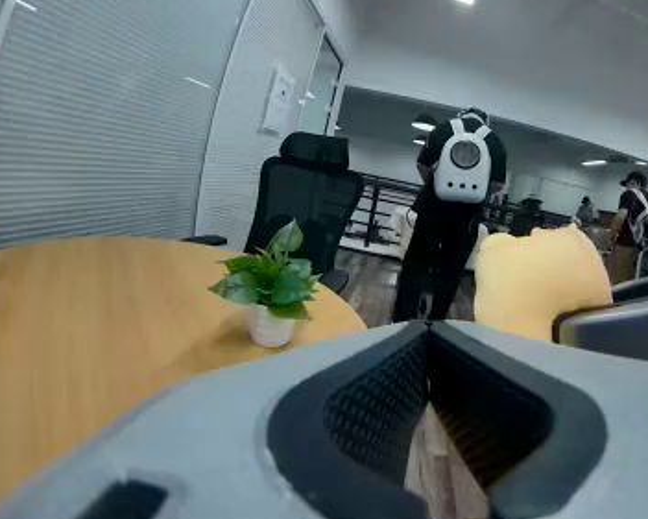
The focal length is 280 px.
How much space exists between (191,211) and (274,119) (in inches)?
38.48

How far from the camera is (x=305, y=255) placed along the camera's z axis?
1.33 meters

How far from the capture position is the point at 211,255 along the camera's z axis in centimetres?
100.3

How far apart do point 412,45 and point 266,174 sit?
113.66 inches

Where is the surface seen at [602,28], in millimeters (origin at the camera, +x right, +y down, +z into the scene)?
(3219, -2745, 1448)

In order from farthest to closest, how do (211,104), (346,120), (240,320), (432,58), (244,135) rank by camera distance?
(346,120) > (432,58) > (244,135) > (211,104) > (240,320)

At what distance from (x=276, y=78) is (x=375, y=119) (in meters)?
2.21

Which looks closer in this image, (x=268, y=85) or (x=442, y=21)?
(x=268, y=85)

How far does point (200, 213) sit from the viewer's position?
1.67 metres

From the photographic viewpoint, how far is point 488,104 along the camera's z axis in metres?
2.65

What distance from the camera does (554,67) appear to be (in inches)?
83.84

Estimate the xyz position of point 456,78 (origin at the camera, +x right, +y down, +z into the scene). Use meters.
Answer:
(1.528, -2.227, 2.674)

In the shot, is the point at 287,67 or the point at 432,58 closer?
the point at 287,67

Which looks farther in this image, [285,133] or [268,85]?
[285,133]

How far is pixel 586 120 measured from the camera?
7.330 feet

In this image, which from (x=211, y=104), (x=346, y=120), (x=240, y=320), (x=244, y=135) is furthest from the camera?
(x=346, y=120)

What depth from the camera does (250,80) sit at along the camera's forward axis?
5.308 feet

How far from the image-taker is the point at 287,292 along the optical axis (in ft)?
1.74

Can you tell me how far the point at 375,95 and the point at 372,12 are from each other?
1143 millimetres

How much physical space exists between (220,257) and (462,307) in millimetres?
2438

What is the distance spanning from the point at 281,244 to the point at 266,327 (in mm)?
161

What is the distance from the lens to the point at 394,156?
146.73 inches

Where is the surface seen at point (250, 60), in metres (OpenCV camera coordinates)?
(-0.543, -1.175, 1.517)
